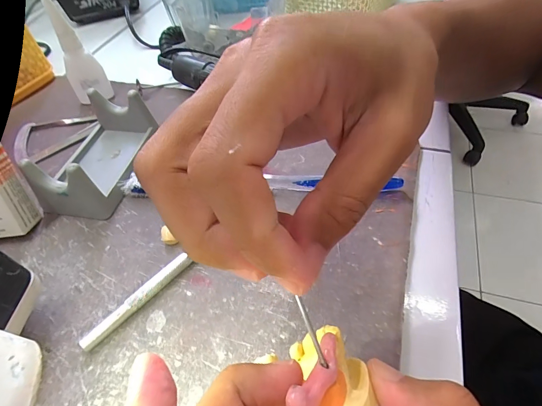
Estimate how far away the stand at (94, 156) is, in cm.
24.7
